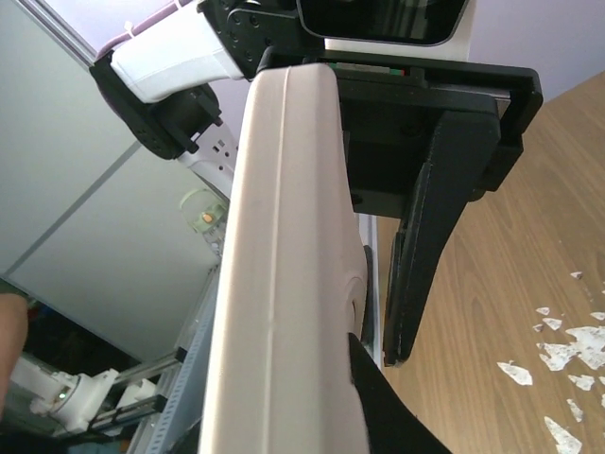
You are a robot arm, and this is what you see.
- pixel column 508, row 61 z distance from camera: 62.6 cm
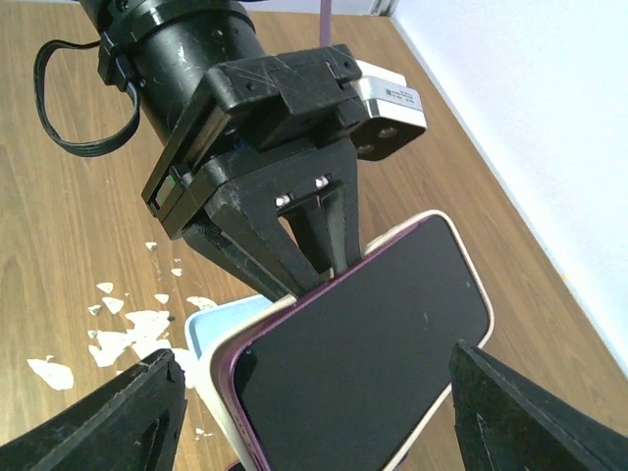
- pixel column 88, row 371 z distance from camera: 29.1 cm
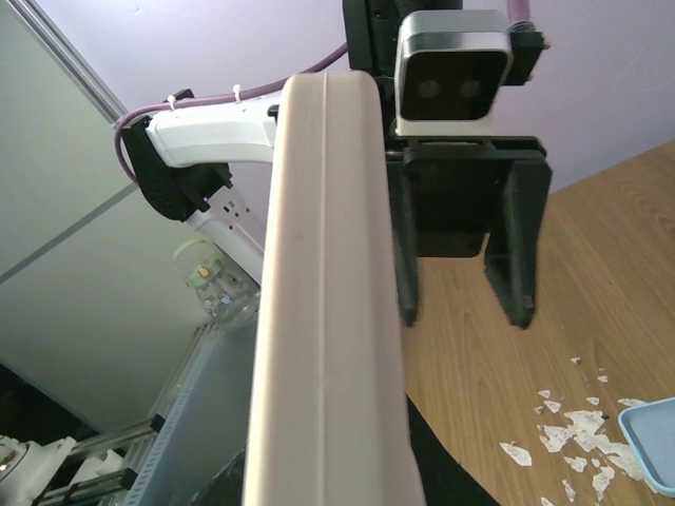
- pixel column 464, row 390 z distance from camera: 50.4 cm
